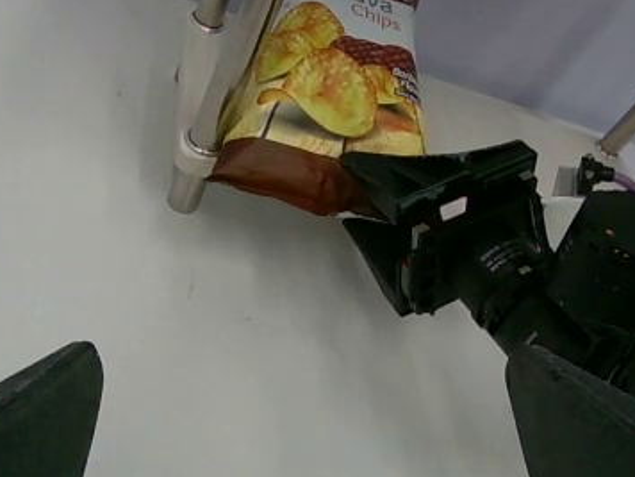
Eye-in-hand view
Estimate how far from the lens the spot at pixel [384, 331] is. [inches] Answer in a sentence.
The spot at pixel [384, 331] has a depth from the camera of 21.9 inches.
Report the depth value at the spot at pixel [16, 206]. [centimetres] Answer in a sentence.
Relative to the camera, the spot at pixel [16, 206] sits at a depth of 49.3 centimetres.
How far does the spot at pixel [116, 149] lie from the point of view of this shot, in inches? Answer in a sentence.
From the viewpoint of this photo, the spot at pixel [116, 149] is 22.3 inches away.
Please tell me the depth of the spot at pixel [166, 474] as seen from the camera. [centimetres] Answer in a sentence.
The camera sees the spot at pixel [166, 474] at a depth of 41.1 centimetres.
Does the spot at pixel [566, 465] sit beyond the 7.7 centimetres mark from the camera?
yes
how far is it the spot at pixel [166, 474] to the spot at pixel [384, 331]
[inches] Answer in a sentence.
The direct distance between the spot at pixel [166, 474] and the spot at pixel [384, 331] works out to 8.5 inches.
